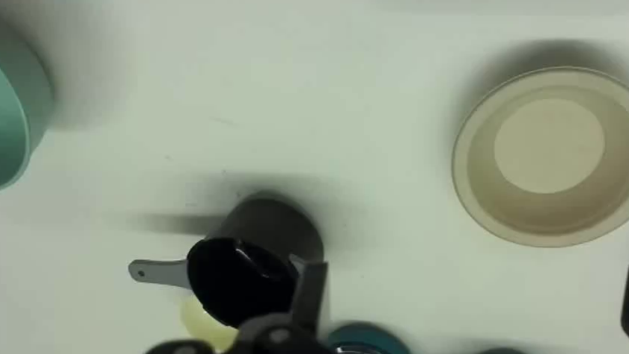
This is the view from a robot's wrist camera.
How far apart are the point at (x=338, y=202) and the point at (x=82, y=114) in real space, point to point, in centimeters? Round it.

26 centimeters

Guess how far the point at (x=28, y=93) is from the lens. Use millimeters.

494 millimeters

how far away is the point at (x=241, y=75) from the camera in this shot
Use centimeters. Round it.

49 centimeters

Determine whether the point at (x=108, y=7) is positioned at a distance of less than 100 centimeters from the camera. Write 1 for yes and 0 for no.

1

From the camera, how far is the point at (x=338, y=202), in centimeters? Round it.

53 centimeters

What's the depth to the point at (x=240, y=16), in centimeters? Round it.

46 centimeters

